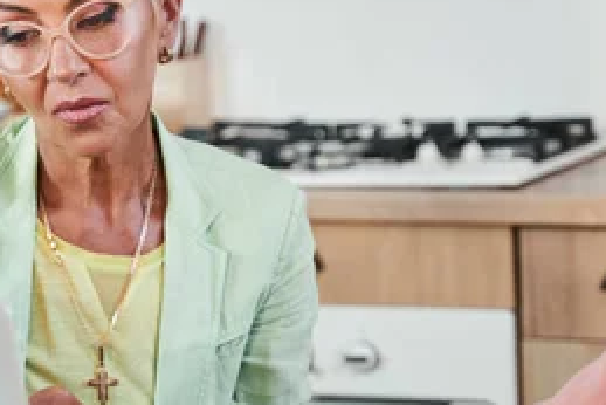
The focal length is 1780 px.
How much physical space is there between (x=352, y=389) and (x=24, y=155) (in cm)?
99

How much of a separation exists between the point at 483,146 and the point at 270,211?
1057 millimetres

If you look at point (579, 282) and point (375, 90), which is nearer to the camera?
point (579, 282)

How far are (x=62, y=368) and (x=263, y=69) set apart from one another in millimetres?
1537

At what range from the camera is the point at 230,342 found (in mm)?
1918

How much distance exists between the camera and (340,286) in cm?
275

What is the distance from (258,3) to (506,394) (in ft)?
3.33

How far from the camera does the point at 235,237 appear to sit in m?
1.94

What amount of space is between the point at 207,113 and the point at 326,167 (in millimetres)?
593

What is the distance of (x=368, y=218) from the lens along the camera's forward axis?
271 cm

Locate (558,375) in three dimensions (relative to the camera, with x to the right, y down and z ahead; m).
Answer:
(0.38, 0.26, 2.68)

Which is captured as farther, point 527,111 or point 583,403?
point 527,111

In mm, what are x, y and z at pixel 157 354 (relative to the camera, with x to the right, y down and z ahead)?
(-154, 162, 1891)

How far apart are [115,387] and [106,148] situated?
26cm

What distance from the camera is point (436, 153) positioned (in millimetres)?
2931

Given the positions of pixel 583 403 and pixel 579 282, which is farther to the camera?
pixel 579 282

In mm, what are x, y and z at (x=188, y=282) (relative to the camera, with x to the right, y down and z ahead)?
(-122, 84, 1891)

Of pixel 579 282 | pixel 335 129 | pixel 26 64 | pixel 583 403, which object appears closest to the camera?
pixel 583 403

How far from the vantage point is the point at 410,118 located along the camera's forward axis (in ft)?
10.6

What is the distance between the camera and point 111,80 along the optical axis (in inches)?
72.9

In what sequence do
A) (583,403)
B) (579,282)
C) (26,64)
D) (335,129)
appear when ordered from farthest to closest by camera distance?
(335,129) > (579,282) > (26,64) > (583,403)

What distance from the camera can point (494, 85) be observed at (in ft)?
10.6

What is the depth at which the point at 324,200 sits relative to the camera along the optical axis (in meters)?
2.72
